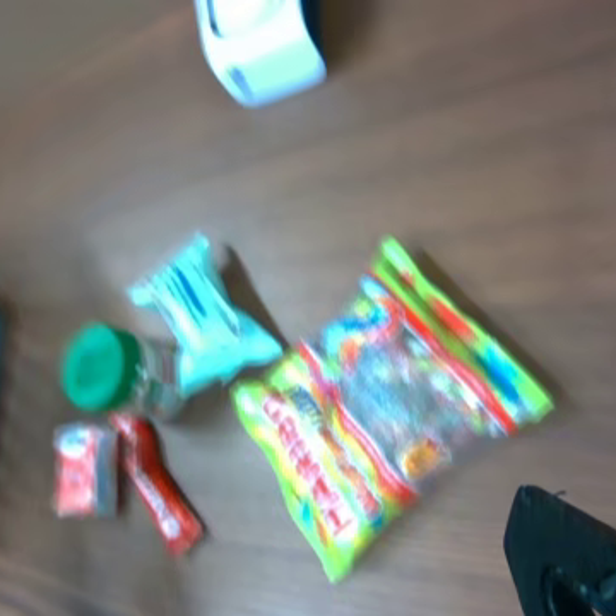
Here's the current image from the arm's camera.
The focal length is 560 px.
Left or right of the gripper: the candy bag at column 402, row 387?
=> Right
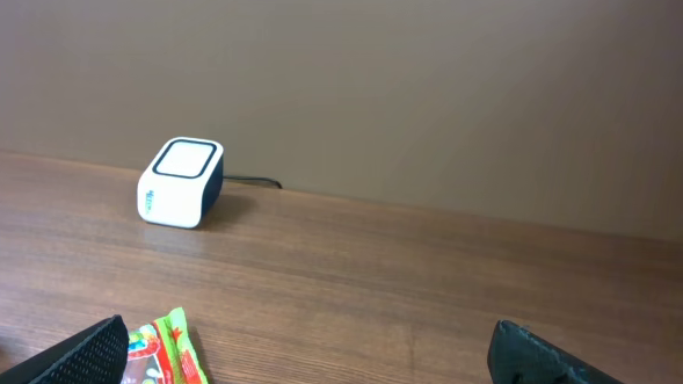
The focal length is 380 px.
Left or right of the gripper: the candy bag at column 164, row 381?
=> Left
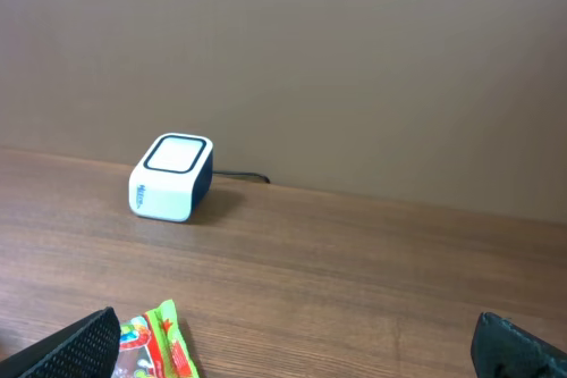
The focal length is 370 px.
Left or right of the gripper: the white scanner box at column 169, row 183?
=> Left
